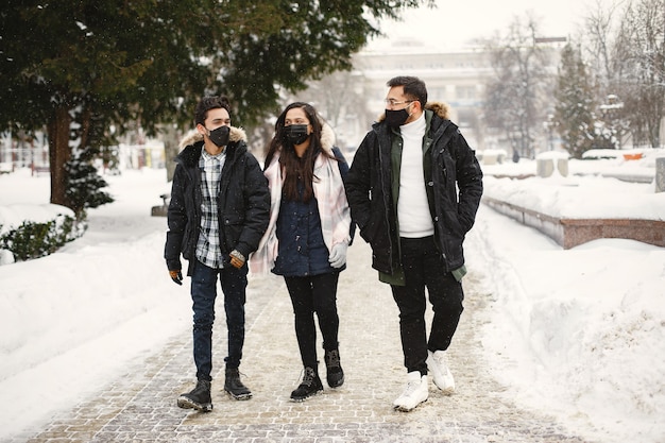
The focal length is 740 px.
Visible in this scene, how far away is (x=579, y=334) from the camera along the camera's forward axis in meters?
5.14

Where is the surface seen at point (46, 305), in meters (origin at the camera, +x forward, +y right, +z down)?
(6.42, -2.50, 0.73)

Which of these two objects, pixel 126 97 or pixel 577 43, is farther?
pixel 577 43

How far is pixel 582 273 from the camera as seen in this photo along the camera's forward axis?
725 centimetres

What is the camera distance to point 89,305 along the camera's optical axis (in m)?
7.17

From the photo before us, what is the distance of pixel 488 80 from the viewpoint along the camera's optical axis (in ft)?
206

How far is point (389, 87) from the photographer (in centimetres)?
471

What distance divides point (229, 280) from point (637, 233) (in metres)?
5.79

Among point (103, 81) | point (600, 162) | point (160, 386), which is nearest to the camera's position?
point (160, 386)

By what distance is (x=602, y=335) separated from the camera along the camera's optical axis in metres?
4.88

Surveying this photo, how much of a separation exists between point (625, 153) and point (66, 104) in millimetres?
17652

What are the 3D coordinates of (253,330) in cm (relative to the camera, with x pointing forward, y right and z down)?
(707, -76, 105)

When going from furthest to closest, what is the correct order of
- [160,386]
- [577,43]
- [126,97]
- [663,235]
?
[577,43], [126,97], [663,235], [160,386]

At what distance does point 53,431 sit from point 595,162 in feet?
91.8

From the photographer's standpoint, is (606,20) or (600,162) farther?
(600,162)

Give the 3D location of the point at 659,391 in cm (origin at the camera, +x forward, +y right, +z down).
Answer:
(413, 183, 95)

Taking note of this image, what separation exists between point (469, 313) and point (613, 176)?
578 inches

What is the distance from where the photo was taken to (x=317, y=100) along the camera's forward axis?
5453 cm

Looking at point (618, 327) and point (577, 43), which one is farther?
point (577, 43)

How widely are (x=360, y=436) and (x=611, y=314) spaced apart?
2053 millimetres

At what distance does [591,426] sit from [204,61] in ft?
38.5

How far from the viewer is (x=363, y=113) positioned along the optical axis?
6825 cm

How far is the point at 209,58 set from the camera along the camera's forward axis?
1415 cm
